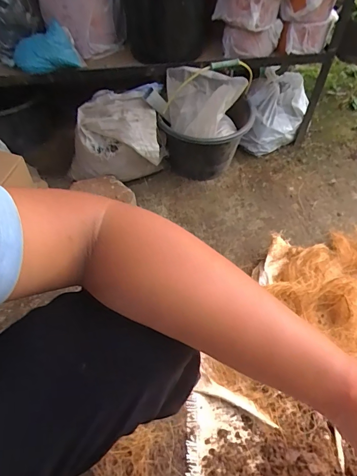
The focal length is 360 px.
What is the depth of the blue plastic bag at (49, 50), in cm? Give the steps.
Edges: (16, 66), (72, 38)
Actual size ≈ 15.0 cm
Apparent size = sqrt((72 - 16)^2 + (66 - 38)^2) = 63 px
Depth = focal length * actual size / apparent size = 360 * 15.0 / 63 = 85.7 cm
